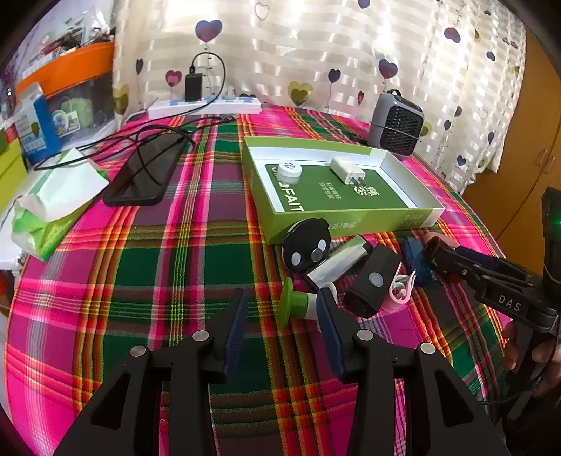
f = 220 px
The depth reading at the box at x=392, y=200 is 26.5cm.
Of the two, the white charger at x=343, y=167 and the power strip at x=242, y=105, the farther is the power strip.
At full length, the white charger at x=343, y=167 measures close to 5.1cm.
